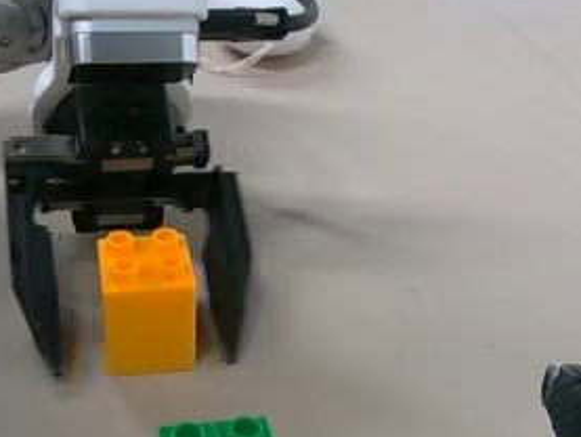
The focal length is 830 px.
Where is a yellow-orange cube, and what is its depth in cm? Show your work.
Position in the image: (147, 278)
Endpoints: (146, 237), (153, 373)
Apparent size = sqrt((153 - 146)^2 + (373 - 237)^2) = 136 px
True size: about 4.7 cm
Depth = focal length * true size / apparent size = 830 * 4.7 / 136 = 28.7 cm
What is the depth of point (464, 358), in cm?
29.7
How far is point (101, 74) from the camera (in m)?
0.286
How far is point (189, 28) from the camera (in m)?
0.274
